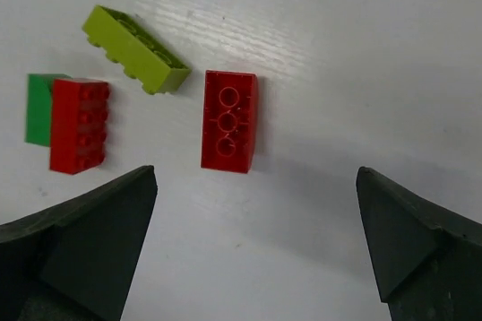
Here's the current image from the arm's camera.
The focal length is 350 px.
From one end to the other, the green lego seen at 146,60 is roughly 6.8 cm.
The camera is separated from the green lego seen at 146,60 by 21.5 cm.
